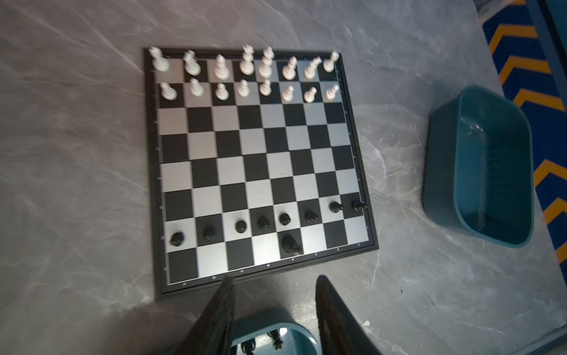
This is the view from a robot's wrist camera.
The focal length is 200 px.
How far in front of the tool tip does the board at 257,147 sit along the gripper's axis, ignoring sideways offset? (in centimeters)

About 21.9 cm.

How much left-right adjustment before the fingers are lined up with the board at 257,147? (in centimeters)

2.4 cm left.

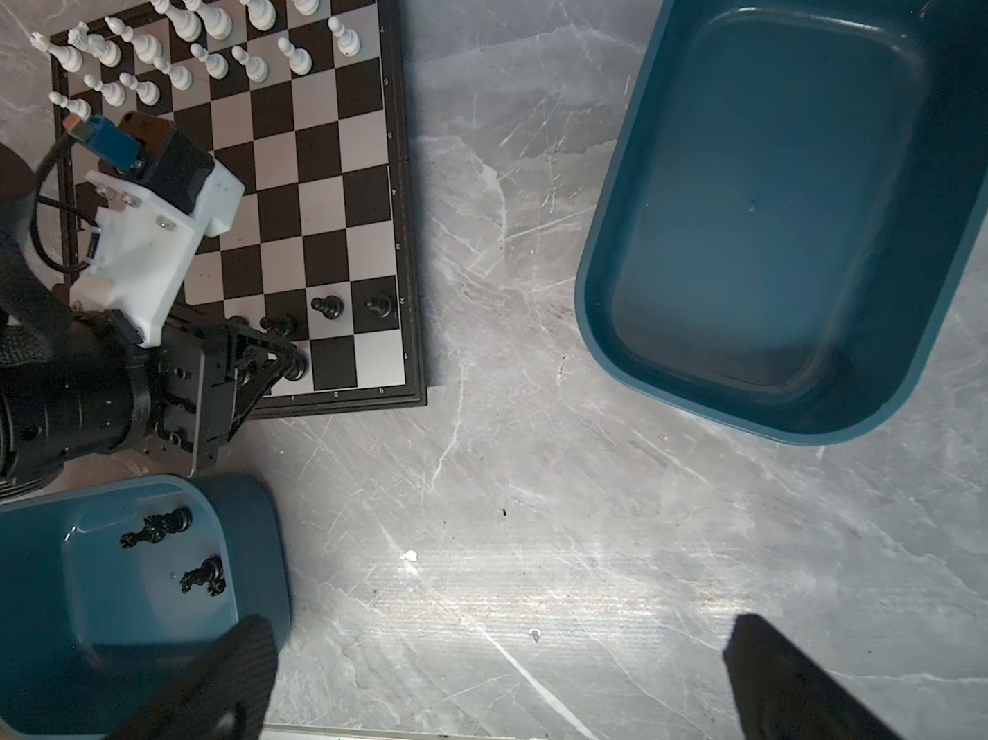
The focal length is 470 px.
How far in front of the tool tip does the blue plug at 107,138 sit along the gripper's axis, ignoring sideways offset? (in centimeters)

About 15.1 cm.

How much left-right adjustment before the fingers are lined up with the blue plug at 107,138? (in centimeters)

15.8 cm left.

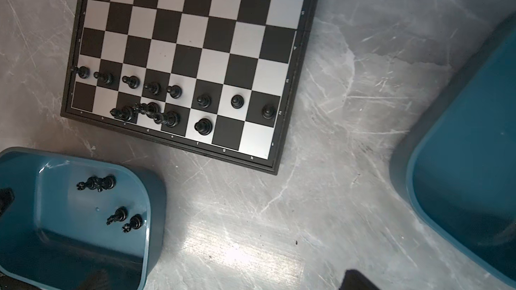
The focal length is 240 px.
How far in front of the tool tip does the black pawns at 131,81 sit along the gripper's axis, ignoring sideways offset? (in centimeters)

About 25.0 cm.

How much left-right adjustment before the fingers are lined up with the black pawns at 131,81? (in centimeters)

11.6 cm left.

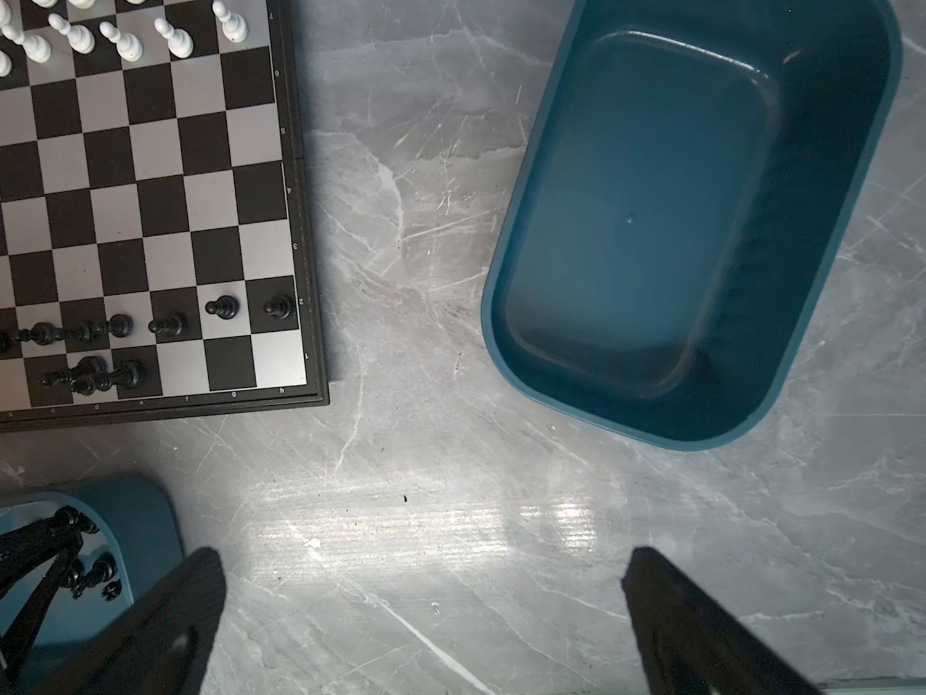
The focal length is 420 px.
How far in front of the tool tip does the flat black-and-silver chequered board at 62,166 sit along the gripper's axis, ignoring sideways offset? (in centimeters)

About 25.6 cm.

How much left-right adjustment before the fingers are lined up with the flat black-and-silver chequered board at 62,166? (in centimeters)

25.4 cm left.

